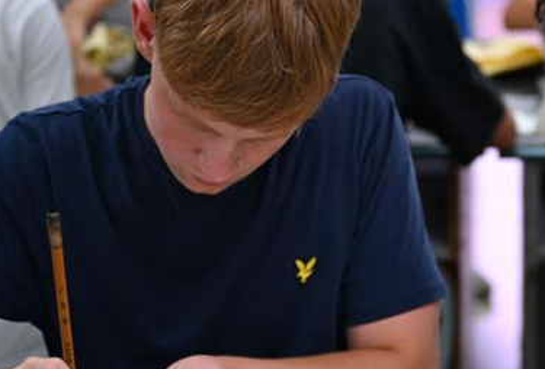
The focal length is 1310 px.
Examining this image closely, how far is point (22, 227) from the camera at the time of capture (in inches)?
57.9

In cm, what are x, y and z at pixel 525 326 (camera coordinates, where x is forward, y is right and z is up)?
(288, 56, -32)

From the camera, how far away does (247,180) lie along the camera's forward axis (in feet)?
4.86

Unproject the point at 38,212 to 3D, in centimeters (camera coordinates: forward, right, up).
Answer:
(147, -26, -3)

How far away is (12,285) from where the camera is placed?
1.49 m

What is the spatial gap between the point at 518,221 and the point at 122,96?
3.25m

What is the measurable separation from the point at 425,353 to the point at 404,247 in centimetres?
12

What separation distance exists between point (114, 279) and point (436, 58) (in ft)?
4.04

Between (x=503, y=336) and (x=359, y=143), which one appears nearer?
(x=359, y=143)

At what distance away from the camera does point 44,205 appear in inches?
57.7

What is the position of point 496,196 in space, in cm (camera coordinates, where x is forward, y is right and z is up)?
(507, 87, -5)

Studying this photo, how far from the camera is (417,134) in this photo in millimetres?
2827

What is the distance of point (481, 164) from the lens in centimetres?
537

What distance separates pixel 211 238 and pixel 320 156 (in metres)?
0.15

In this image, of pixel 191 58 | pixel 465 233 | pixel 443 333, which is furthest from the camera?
pixel 465 233

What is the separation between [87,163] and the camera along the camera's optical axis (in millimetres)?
1467

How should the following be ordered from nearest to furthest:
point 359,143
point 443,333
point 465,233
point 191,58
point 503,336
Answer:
point 191,58, point 359,143, point 443,333, point 465,233, point 503,336

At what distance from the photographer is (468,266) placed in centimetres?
365

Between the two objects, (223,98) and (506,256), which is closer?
(223,98)

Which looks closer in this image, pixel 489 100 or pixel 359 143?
pixel 359 143

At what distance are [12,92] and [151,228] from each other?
1.01 meters

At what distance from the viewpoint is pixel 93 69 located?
3.03m

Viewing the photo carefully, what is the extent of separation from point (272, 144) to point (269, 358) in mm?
306
